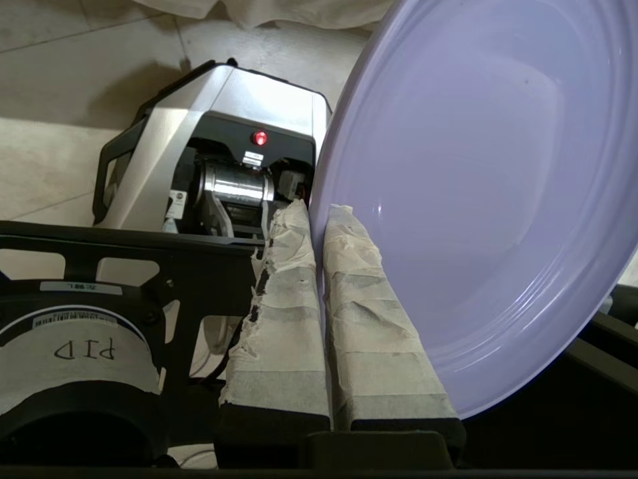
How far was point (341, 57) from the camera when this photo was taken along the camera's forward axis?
1114mm

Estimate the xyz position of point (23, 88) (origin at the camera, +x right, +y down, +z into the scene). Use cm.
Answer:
(-58.9, -30.3, 81.4)

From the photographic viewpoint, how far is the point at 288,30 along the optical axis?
40.62 inches

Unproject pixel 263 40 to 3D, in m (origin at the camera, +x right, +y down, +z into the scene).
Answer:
(-0.130, -0.464, 1.010)

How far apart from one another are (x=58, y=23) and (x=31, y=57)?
8.5cm

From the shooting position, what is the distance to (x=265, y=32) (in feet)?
3.305

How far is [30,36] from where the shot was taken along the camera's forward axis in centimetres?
79.2

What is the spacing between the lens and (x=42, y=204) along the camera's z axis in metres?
0.907

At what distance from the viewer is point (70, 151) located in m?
0.895

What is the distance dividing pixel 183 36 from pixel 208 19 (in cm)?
6.6

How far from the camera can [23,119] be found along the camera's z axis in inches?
32.81

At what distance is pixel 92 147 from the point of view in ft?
3.002

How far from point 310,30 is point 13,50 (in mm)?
645

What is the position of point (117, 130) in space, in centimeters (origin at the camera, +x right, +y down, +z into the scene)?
(-44.7, -24.4, 93.0)

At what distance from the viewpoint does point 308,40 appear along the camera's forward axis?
106.1 centimetres
